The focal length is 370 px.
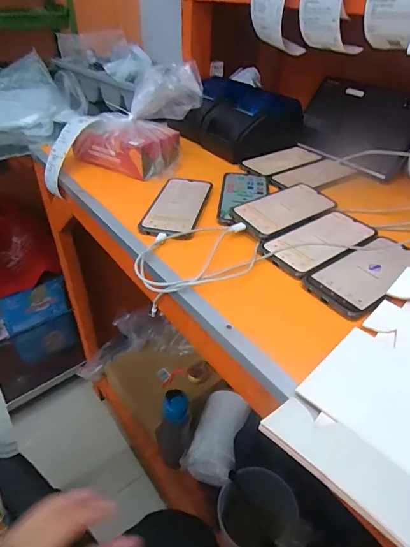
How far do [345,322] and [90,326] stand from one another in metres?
0.870

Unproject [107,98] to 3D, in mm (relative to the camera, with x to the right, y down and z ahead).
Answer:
(-262, -472, 986)

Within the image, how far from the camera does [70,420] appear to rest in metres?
1.194

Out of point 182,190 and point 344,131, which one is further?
point 344,131

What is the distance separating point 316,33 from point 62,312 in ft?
3.947

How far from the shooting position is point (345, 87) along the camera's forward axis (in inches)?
28.62

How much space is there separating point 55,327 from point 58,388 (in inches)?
11.00

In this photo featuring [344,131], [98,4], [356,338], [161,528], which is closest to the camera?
[356,338]

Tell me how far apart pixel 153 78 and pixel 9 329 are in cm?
106.4

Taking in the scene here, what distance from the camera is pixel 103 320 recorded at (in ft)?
3.576

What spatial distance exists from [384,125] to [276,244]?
43.9 cm

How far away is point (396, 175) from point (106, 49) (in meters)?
0.966

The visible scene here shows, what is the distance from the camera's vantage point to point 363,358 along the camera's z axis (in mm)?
357

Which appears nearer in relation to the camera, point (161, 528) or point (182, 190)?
point (161, 528)

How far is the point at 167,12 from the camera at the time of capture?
1.388 metres

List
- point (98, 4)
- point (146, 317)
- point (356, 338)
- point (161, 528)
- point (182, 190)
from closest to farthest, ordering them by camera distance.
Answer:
point (356, 338)
point (161, 528)
point (182, 190)
point (146, 317)
point (98, 4)

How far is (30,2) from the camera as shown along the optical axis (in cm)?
105.8

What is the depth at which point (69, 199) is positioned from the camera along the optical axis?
619 mm

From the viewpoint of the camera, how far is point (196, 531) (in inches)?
19.03

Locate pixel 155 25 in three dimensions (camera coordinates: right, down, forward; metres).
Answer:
(-0.190, -0.954, 1.409)

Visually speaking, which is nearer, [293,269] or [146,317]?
[293,269]

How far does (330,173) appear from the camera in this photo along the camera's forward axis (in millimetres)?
659

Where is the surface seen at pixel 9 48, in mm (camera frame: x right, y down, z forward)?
(-565, -652, 1059)
